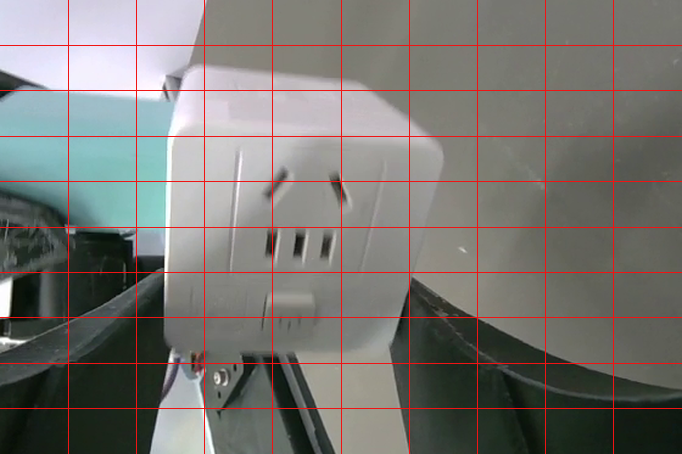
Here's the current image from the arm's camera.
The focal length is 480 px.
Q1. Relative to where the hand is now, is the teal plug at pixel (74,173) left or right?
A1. Left.

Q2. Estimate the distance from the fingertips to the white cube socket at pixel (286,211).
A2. 0.052 m.

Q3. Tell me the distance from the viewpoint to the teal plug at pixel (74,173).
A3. 0.106 m.

